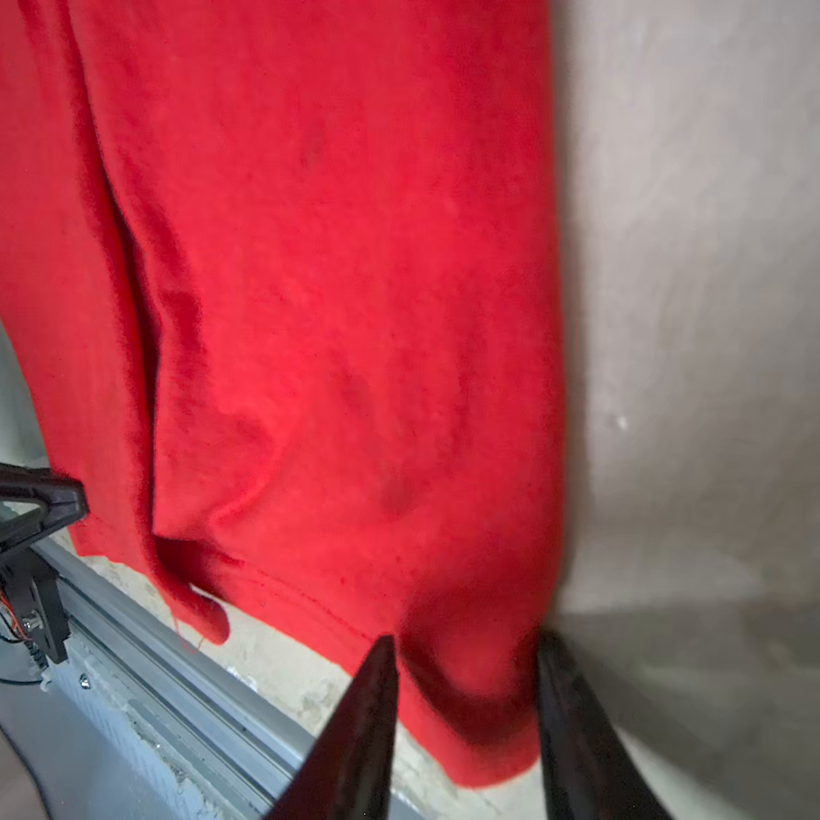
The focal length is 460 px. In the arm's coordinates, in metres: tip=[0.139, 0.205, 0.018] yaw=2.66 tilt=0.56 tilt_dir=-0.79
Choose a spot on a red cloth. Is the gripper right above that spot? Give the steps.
Red cloth: pixel (331, 320)
Where the gripper would land: (467, 662)
Offset right in the picture ≈ -0.030 m
Offset up in the picture ≈ 0.064 m
Picture right, in the arm's axes = (cos(yaw), sin(yaw)) = (cos(2.66), sin(2.66)) = (-0.886, 0.463)
Picture up, in the arm's axes = (-sin(yaw), cos(yaw)) = (-0.463, -0.886)
Move = offset right · picture right + offset up · picture up = -0.030 · (-0.886, 0.463) + 0.064 · (-0.463, -0.886) = (-0.003, -0.071) m
Target = tip + move = (0.139, 0.205) + (-0.003, -0.071) = (0.136, 0.134) m
Length of the move = √((-0.003)² + (-0.071)²) = 0.071 m
Lined up (within 0.02 m)? 0.071 ≥ 0.02, so no
